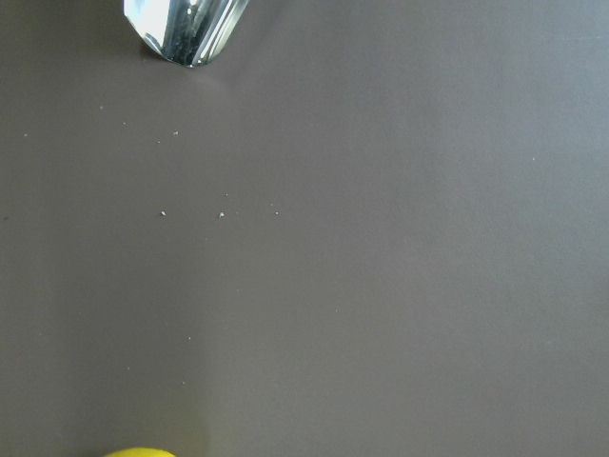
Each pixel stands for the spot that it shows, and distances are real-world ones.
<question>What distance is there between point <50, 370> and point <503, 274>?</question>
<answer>12.6 inches</answer>
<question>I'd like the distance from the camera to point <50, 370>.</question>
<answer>11.9 inches</answer>
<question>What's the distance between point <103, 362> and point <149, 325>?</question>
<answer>1.6 inches</answer>
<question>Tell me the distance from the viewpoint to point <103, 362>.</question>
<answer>11.9 inches</answer>
